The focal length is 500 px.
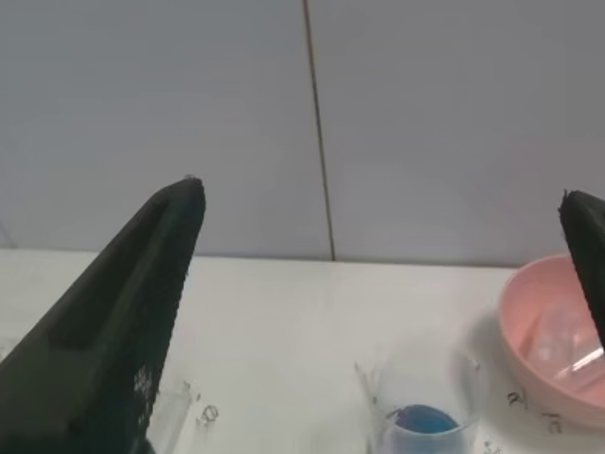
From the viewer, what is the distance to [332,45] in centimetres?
40.0

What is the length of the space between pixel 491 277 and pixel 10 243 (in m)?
0.574

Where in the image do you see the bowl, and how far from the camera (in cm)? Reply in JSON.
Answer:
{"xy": [525, 315], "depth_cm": 42.2}

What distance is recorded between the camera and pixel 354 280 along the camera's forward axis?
52.9 cm

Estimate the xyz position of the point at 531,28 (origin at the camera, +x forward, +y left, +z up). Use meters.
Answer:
(0.360, -0.172, 0.149)

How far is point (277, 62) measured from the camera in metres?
0.420

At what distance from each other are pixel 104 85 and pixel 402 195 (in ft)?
0.966

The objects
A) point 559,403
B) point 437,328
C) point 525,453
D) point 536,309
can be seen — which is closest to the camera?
point 559,403

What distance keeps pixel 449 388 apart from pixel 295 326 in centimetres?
15.6

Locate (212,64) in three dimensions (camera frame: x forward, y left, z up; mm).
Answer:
(432, 76, 139)

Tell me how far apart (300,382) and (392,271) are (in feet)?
0.522

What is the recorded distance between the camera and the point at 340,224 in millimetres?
523

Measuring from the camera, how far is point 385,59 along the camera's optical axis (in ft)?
1.310

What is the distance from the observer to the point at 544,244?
0.488 m

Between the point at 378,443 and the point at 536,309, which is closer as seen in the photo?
the point at 378,443

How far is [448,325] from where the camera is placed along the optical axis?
0.468 metres

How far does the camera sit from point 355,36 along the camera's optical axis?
0.392 metres
